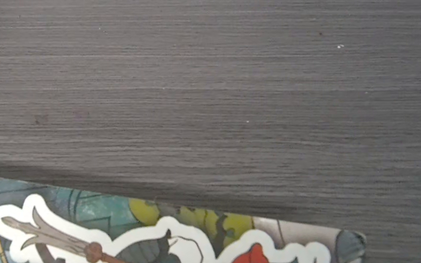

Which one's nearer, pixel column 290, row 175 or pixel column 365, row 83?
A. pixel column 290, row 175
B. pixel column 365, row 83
A
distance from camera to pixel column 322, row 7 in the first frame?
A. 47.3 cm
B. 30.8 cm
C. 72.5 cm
B
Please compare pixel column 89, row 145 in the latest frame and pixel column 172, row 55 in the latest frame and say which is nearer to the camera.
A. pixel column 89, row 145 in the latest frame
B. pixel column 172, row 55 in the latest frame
A
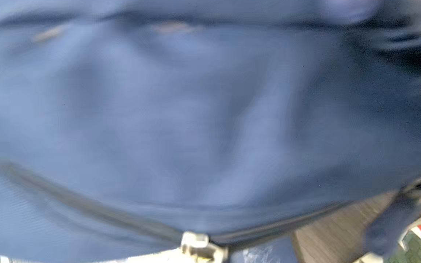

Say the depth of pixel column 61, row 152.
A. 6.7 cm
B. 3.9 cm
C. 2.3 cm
A
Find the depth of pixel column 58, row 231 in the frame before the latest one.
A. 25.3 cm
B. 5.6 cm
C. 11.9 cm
C
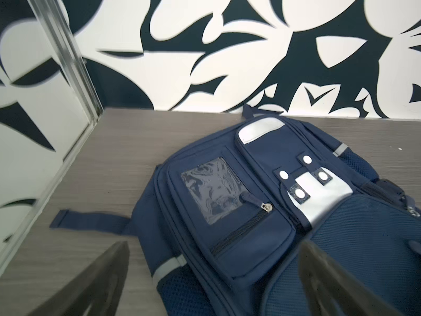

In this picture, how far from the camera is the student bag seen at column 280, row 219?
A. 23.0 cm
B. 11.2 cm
A
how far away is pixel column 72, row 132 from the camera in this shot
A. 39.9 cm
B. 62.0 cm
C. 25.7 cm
A
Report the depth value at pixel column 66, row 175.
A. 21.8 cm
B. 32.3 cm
B
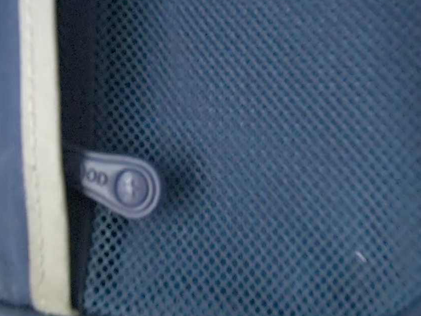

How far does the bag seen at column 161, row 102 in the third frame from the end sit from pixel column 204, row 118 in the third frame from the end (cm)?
1.1 cm
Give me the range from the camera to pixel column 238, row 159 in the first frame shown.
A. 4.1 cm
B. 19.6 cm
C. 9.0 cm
B
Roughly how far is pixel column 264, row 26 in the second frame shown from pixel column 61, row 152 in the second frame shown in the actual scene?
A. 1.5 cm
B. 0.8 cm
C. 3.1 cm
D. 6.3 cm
D
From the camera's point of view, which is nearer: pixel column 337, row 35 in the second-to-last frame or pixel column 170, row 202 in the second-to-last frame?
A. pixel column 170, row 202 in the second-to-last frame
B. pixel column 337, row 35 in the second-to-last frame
A
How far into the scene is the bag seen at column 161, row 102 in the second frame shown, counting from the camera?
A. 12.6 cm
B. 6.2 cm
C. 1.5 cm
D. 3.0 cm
B
